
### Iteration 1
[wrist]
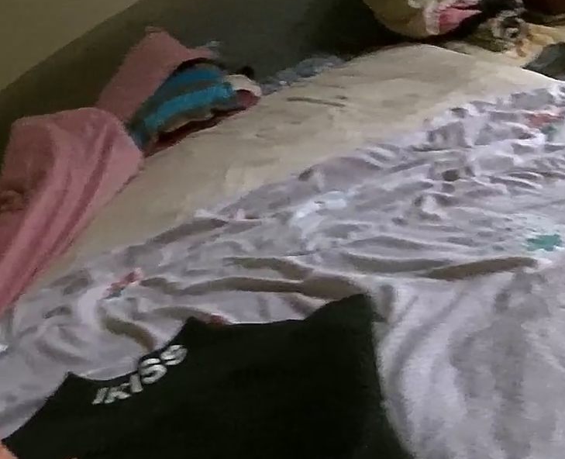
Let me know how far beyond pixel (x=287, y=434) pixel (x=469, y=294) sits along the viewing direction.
6.5 cm

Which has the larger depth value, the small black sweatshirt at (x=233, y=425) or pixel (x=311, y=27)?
pixel (x=311, y=27)

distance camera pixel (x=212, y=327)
38.4 cm


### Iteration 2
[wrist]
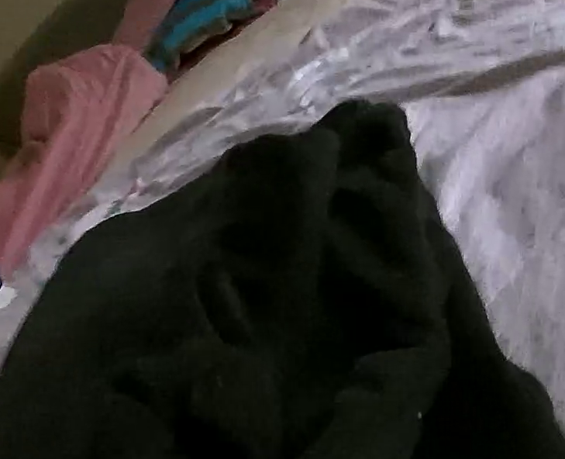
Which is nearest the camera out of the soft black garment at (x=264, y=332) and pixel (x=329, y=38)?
the soft black garment at (x=264, y=332)

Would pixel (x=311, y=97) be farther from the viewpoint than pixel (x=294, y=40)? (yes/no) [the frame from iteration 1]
no


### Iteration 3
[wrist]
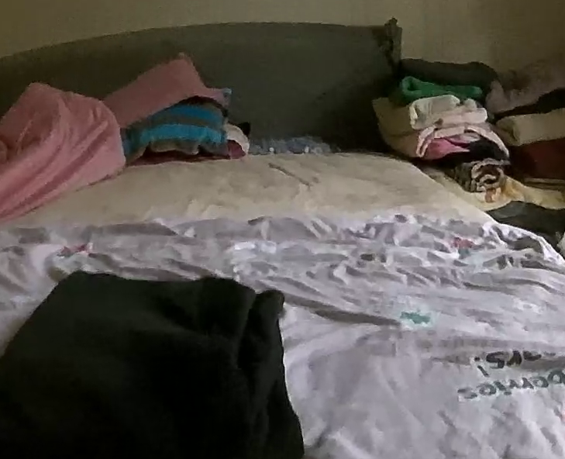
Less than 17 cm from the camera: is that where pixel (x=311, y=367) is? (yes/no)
no

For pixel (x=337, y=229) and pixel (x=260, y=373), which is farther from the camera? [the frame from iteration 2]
pixel (x=337, y=229)

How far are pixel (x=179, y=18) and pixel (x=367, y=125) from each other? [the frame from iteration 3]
104.7 cm

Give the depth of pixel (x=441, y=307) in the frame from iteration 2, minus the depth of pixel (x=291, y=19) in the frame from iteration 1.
-173.2 cm

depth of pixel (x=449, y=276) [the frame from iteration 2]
12.8 cm

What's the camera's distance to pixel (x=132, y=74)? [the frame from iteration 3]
205.3 cm

